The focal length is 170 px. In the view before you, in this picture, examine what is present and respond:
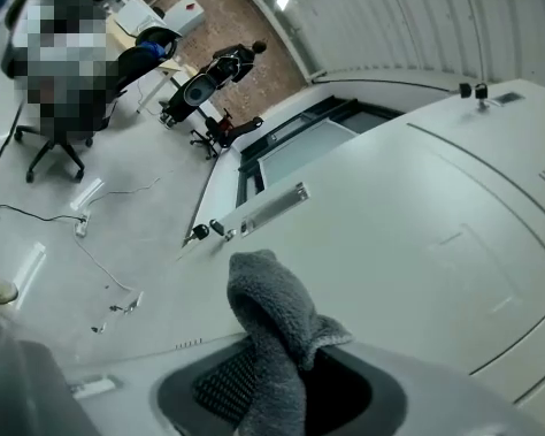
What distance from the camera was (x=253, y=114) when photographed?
3962mm

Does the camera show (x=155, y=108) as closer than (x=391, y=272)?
No

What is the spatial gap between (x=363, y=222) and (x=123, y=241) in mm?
1459

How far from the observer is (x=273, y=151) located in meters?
2.840

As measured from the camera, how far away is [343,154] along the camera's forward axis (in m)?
0.229

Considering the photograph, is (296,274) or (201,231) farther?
(201,231)

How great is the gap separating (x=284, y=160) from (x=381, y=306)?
2.451 metres

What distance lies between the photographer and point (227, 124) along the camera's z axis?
309.4 cm

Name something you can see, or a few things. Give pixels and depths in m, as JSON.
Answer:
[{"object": "grey cloth", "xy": [268, 330], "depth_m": 0.078}]

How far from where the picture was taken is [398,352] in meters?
0.064

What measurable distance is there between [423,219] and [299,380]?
0.459ft

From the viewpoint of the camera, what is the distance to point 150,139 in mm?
1871

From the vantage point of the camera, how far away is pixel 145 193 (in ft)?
4.719

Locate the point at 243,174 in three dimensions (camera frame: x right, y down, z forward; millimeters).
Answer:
(-500, -750, 2968)

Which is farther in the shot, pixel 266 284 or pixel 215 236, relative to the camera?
pixel 215 236

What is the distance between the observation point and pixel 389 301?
3.43 inches

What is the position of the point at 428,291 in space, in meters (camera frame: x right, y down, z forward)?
(0.095, 0.042, 0.076)

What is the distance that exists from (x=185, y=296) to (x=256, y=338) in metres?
0.198
